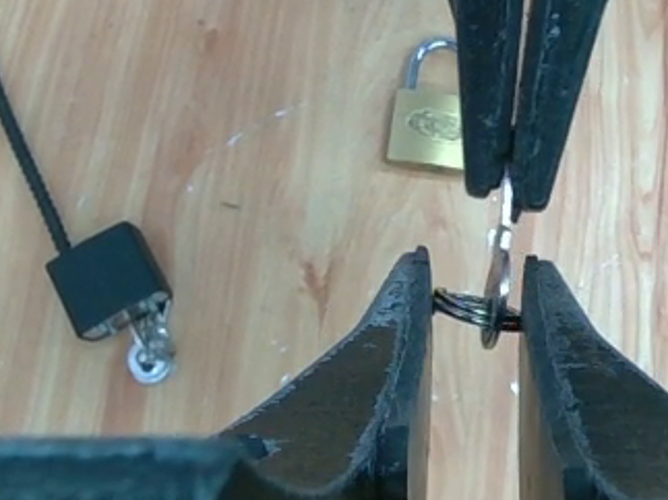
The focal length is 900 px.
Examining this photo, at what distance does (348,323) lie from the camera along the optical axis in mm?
350

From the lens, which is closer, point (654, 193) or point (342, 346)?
point (342, 346)

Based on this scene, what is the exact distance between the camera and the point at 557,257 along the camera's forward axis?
352mm

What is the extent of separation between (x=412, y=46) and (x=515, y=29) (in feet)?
0.85

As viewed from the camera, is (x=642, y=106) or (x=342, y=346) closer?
(x=342, y=346)

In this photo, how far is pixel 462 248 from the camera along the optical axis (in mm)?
354

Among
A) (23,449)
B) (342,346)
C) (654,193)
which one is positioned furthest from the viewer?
(654,193)

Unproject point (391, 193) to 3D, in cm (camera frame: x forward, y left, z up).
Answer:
(36.0, -2.4, 2.3)

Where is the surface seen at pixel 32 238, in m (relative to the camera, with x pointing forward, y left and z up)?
(0.361, 0.111, 0.005)

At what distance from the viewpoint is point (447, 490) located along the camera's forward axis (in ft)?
1.10

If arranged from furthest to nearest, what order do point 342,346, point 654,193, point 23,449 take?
point 654,193
point 342,346
point 23,449

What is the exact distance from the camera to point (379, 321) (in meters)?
0.11

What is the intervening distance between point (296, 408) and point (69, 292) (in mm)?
264

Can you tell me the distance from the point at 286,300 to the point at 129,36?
12.7 centimetres

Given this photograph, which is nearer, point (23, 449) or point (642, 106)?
point (23, 449)

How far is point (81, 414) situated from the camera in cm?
34.8

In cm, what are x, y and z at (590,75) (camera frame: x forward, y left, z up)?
(36.7, -10.9, 7.5)

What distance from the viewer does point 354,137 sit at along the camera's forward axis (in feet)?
1.20

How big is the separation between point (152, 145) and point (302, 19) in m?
0.08

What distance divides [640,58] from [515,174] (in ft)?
0.88

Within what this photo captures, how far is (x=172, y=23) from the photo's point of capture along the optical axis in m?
0.38

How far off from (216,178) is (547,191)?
0.24 m

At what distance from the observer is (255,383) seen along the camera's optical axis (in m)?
0.35
